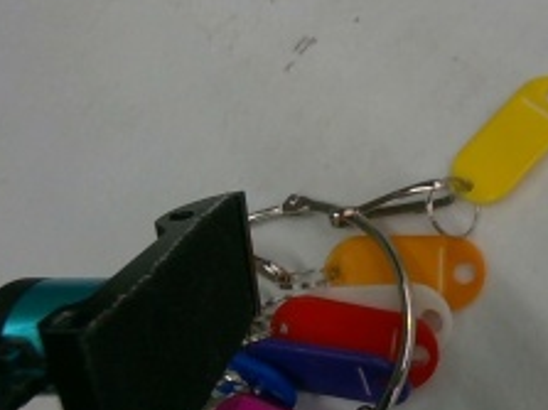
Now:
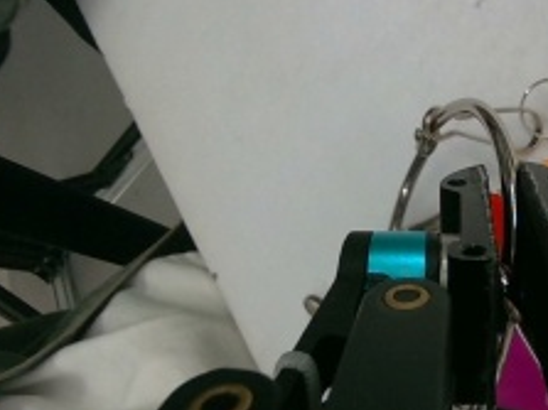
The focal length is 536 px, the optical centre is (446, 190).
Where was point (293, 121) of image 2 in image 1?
[76, 167]
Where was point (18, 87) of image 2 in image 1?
out of view
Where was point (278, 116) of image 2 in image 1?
[58, 159]
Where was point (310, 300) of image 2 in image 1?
hidden
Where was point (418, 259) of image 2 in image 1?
moved
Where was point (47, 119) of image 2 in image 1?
out of view
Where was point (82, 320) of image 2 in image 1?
out of view
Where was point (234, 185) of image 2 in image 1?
out of view
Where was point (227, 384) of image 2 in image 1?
on the gripper
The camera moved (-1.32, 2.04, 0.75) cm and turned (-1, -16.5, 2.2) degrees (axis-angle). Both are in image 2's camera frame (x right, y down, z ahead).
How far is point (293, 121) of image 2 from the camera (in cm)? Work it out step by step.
Match in image 1: (76, 167)
Lens distortion: small
Corrected for the turn = (76, 167) rotated by (1, 16.5, -2.2) degrees = (270, 171)
Disparity in y = 171 - 121 = 50 px
Pixels from centre = 171 - 190 = -19 px
Depth = (focal length * move down - pixels from centre * move ahead) / disparity = (536 * 2.04 - (-19) * 0.75) / 50 = (1093.44 - (-14.25)) / 50 = 1107.69 / 50 = 22.2 cm
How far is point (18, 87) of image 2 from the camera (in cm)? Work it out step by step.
Match in image 1: out of view, so can't triangulate
Depth: about 207.0 cm
